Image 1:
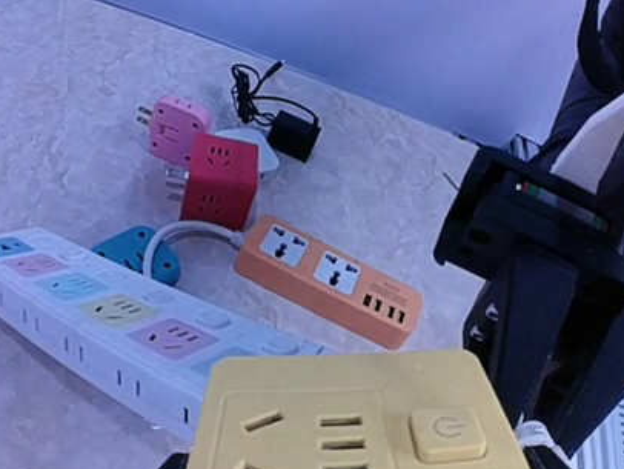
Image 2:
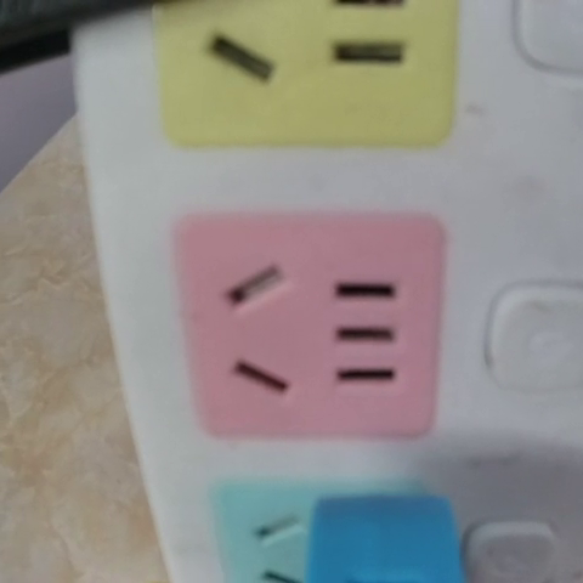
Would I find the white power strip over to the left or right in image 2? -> Right
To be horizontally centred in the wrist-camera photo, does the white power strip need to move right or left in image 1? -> Right
